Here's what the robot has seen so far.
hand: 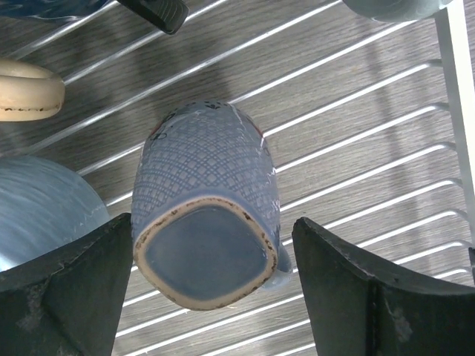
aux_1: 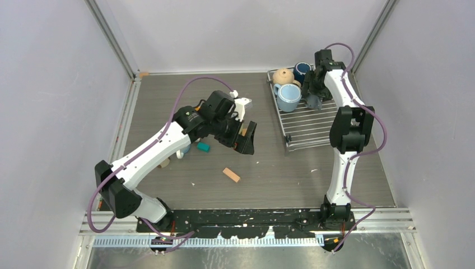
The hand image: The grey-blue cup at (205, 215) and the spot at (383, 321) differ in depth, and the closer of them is the spot at (383, 321).
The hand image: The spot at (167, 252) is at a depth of 106 mm.
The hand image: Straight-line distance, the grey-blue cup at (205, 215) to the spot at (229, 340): 238 mm.
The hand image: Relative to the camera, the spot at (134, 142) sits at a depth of 219 mm.
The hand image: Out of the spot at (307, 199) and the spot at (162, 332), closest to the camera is the spot at (307, 199).
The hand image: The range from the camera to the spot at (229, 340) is 294 mm.
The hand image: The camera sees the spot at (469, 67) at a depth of 149 mm.
